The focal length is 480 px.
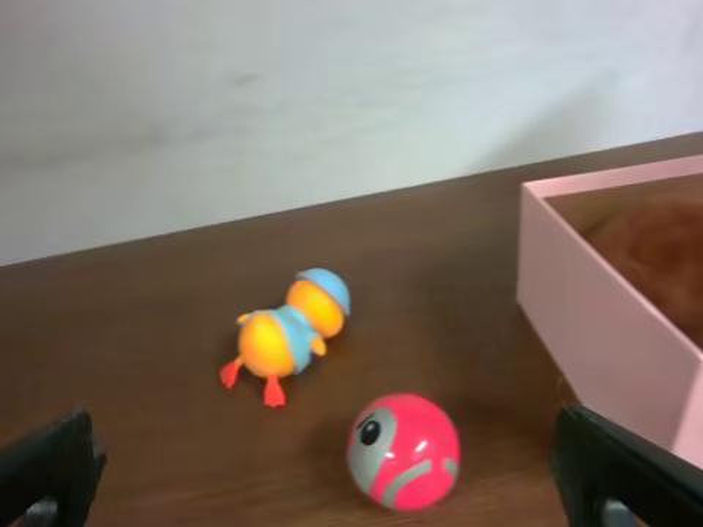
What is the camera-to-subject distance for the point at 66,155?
55.8 centimetres

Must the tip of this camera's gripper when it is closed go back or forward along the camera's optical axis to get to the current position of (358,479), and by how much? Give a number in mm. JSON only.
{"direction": "forward", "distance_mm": 143}

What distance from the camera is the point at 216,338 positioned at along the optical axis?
0.41 m

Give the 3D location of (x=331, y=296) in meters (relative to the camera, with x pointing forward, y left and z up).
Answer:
(0.375, 0.016, -0.026)

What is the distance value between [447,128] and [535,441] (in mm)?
426

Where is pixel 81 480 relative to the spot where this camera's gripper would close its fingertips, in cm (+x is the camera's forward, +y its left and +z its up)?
(-0.9, 4.6, -0.7)

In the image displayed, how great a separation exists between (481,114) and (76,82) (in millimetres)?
480

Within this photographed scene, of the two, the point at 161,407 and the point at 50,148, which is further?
the point at 50,148

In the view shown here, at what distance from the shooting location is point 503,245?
47.4cm

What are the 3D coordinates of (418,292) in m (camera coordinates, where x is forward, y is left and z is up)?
(0.428, -0.059, -0.025)

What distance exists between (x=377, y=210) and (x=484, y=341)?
0.885 ft

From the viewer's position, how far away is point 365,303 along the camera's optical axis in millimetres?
424

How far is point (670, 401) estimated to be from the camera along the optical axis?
0.22 meters

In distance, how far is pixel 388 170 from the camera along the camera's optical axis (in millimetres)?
621

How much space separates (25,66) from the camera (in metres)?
0.51

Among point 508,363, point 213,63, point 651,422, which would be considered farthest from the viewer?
point 213,63

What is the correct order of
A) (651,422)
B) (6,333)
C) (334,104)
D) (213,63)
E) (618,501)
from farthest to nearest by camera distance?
(334,104) > (213,63) > (6,333) > (651,422) > (618,501)

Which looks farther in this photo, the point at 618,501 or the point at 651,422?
the point at 651,422

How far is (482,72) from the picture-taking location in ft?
1.89

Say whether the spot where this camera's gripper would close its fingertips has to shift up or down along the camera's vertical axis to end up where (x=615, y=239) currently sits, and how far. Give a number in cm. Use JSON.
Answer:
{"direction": "up", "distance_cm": 5.0}

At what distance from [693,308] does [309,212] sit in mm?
417

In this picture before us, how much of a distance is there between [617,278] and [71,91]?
1.873 feet

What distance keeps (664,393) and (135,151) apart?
1.859 feet

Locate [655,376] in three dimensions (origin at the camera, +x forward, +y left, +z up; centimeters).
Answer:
(22.3, -14.0, -5.2)

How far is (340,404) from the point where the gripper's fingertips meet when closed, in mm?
238

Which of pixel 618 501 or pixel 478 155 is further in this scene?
pixel 478 155

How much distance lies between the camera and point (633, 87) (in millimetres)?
610
